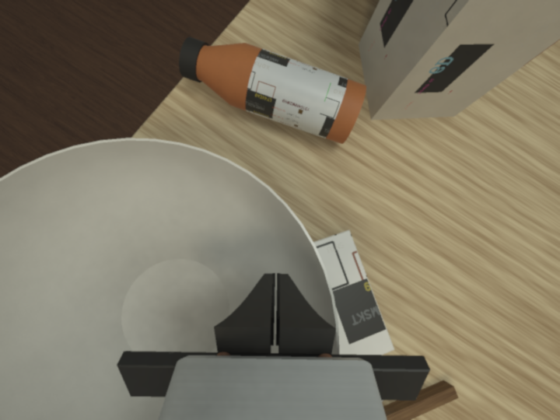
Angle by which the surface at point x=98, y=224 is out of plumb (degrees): 40
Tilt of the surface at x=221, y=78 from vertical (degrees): 37
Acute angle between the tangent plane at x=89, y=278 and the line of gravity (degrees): 46
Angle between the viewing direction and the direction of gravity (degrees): 12
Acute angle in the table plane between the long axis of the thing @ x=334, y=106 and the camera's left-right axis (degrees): 18
